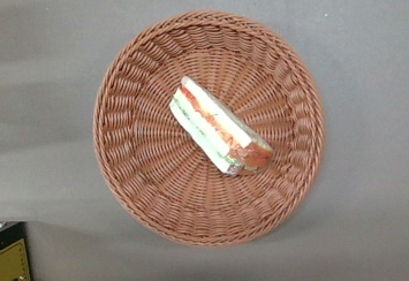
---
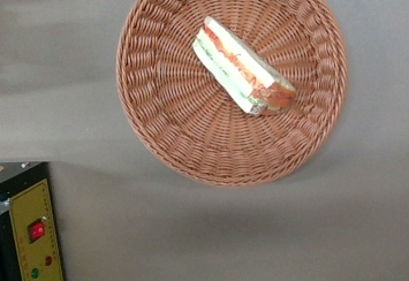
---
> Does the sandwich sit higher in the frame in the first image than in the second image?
no
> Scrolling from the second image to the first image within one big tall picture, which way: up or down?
up
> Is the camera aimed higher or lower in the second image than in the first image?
lower
